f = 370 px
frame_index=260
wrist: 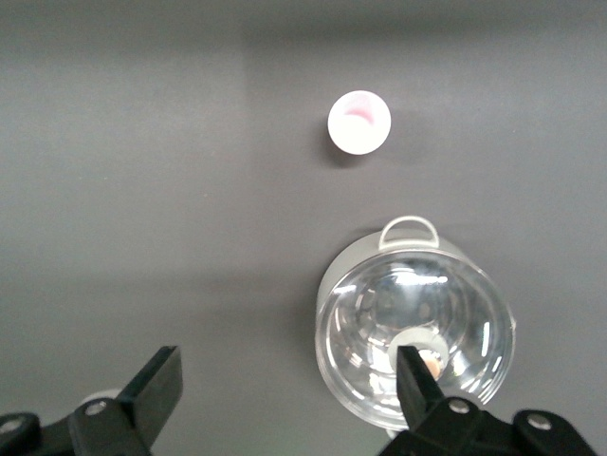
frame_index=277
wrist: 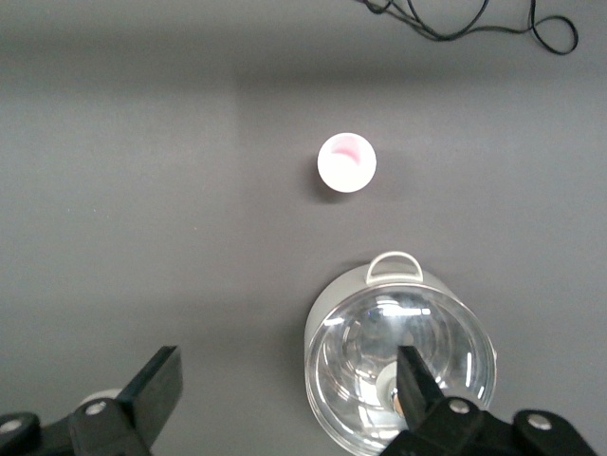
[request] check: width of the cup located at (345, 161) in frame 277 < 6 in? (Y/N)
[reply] Y
